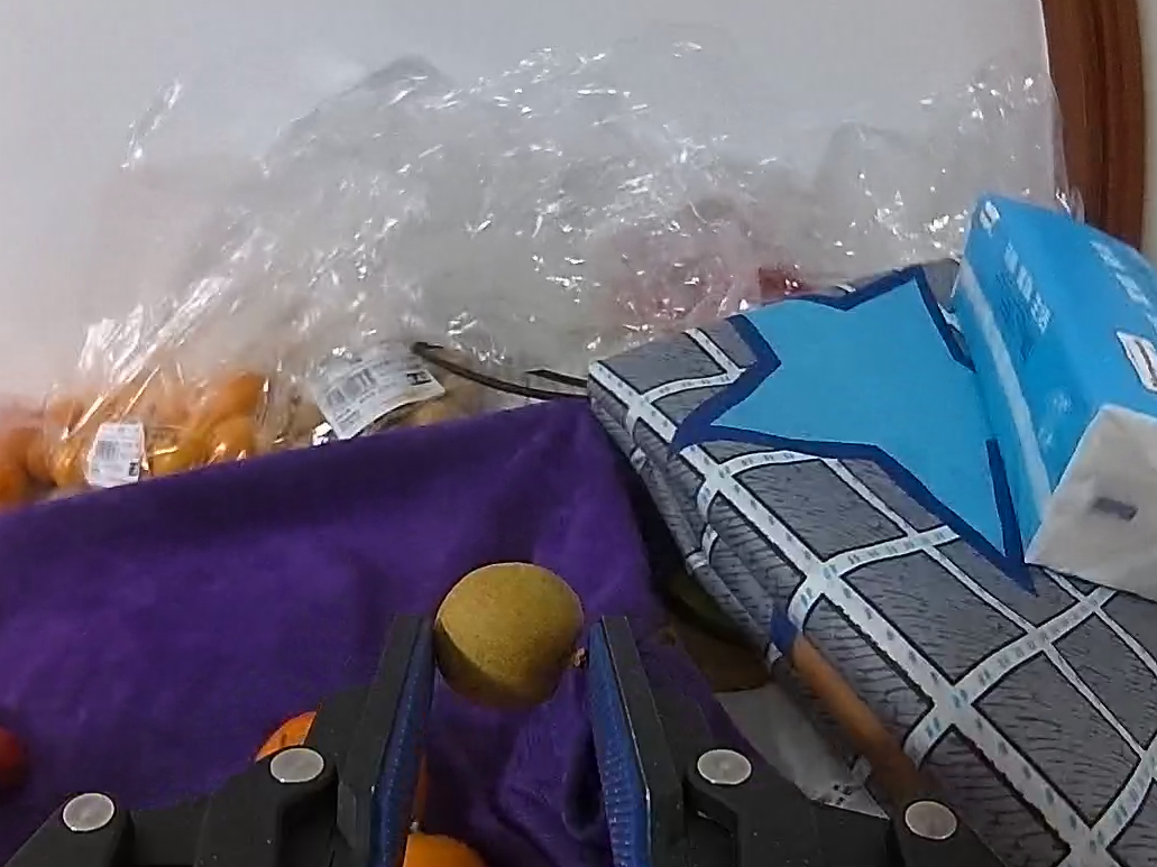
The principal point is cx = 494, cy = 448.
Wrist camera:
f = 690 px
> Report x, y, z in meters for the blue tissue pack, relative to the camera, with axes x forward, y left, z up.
(0.118, -0.140, 0.016)
